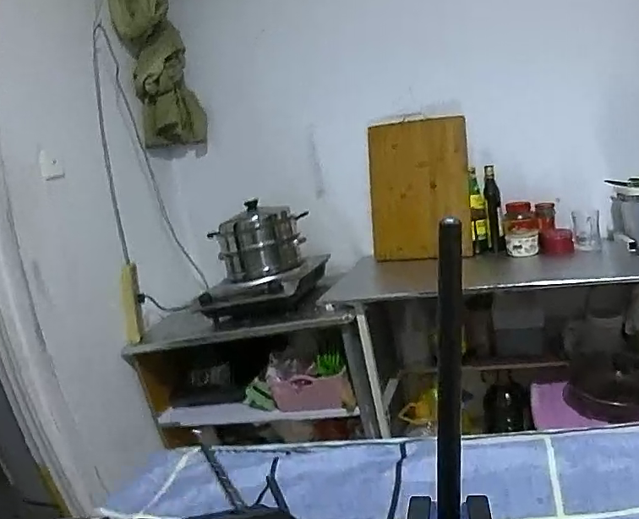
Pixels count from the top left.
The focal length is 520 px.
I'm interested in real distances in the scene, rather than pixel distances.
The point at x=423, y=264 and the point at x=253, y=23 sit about 1.03 meters from each other.
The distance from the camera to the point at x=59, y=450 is 1.26 meters.
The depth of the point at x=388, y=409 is 1.40 meters.
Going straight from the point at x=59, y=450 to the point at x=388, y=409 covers 0.95 meters.
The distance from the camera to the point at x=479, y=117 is 1.52 meters.
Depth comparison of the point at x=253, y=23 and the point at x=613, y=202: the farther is the point at x=253, y=23.
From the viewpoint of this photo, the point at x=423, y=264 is 1.50 meters away.
